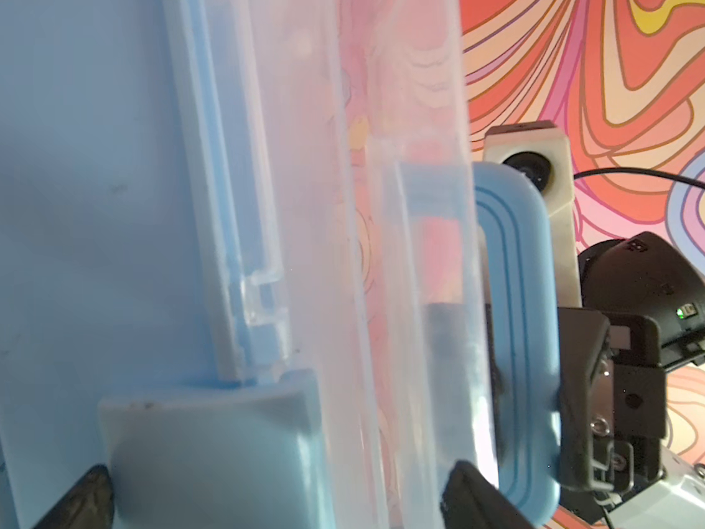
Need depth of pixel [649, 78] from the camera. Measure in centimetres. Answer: About 65.2 cm
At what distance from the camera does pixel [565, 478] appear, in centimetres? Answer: About 15.5 cm
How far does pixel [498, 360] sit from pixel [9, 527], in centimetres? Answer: About 16.4 cm
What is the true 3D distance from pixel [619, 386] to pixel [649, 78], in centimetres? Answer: About 60.5 cm
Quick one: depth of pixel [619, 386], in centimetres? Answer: About 20.3 cm
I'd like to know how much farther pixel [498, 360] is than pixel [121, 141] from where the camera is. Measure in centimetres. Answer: About 7.1 cm
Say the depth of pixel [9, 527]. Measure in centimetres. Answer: About 11.3 cm
